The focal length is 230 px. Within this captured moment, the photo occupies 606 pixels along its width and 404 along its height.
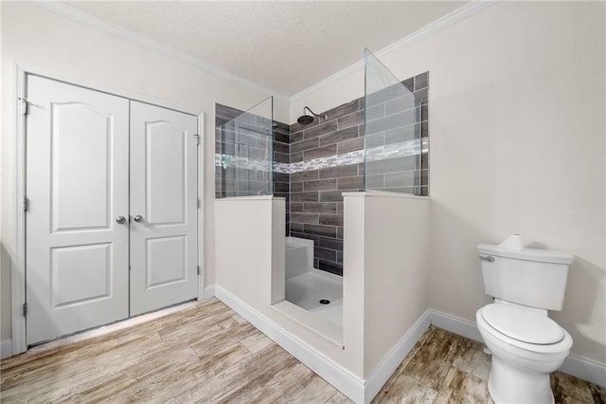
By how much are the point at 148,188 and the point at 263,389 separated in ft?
6.34

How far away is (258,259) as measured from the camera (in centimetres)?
200

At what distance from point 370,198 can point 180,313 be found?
6.99 feet

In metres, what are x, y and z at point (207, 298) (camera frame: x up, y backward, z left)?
(-1.06, -2.56, 1.05)

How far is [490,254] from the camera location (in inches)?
63.6

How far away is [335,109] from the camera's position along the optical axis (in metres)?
2.85

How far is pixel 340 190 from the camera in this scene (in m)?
2.81

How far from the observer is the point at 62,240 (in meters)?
1.82

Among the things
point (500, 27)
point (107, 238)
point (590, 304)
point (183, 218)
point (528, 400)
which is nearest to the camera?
point (528, 400)

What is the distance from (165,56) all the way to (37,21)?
840 mm

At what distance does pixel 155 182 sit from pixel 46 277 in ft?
3.40

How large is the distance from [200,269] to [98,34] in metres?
2.29

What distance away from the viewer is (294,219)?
3369 millimetres

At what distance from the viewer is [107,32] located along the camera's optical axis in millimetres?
1983

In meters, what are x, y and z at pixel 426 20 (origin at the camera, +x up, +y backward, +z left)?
(1.51, -1.94, -1.03)

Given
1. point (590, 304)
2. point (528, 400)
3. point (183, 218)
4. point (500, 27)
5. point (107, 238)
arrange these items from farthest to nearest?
point (183, 218) → point (107, 238) → point (500, 27) → point (590, 304) → point (528, 400)

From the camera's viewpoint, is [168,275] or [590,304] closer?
[590,304]

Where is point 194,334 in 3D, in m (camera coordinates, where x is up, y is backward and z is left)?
(-1.08, -1.91, 0.89)

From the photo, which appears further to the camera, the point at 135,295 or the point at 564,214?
the point at 135,295

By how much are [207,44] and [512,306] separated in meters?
3.18

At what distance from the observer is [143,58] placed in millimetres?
2174

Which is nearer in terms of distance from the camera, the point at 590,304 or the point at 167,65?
the point at 590,304

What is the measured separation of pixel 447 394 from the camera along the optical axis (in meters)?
1.31
